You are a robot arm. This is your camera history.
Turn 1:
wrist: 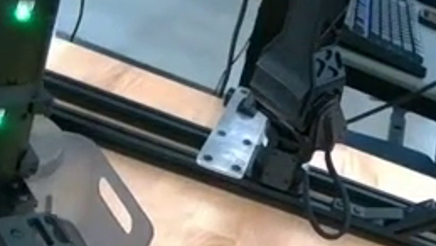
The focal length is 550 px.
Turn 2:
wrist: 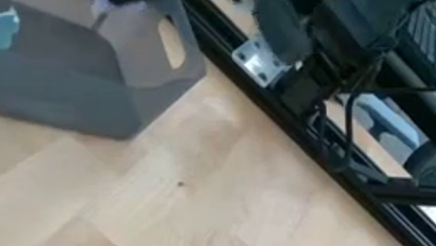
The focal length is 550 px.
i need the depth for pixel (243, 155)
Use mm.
523

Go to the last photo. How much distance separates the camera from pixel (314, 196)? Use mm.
550

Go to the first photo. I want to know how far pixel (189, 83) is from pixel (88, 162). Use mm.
1942

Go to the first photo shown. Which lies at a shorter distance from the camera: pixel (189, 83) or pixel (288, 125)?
pixel (288, 125)

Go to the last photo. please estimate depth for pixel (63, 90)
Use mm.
380

